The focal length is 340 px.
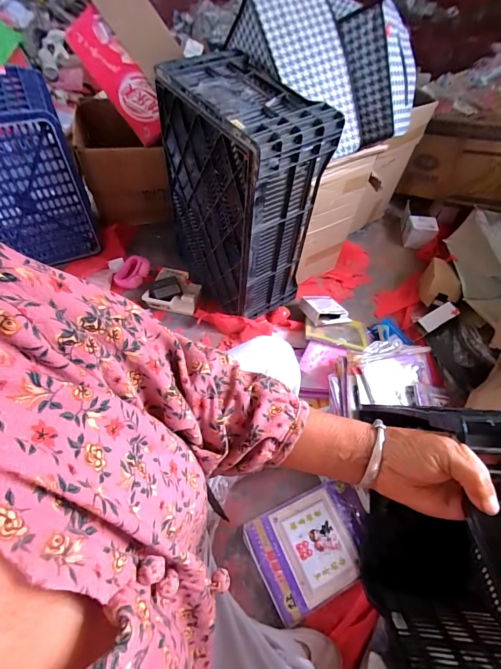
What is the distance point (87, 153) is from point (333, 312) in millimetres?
950

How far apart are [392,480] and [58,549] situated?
24.5 cm

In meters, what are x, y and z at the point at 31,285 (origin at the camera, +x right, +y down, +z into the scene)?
(-0.113, -0.025, 0.178)

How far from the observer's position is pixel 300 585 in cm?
72.8

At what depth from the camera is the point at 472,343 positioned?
3.700 feet

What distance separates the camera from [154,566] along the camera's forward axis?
18.5 centimetres

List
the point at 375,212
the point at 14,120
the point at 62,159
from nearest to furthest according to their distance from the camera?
the point at 14,120, the point at 62,159, the point at 375,212

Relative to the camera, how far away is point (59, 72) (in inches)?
70.28

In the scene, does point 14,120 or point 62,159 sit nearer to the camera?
point 14,120

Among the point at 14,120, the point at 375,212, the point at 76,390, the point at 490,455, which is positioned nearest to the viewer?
the point at 76,390

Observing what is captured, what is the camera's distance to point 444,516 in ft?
0.893

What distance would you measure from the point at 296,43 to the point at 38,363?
1092 mm

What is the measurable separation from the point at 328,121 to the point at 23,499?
34.21 inches

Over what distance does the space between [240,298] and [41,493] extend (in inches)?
34.96

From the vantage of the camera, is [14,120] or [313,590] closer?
[313,590]

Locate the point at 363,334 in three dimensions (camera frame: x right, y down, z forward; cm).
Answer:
(37.1, 0.2, 113.4)

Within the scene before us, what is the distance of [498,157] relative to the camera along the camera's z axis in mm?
1353

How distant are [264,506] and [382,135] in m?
1.056

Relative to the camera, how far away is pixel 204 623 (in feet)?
0.912

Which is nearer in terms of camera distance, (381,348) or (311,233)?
(381,348)

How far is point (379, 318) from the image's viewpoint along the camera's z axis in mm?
1215

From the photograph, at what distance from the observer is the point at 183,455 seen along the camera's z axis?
0.875ft

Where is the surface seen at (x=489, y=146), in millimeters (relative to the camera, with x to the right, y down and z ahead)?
(919, -718, 1357)
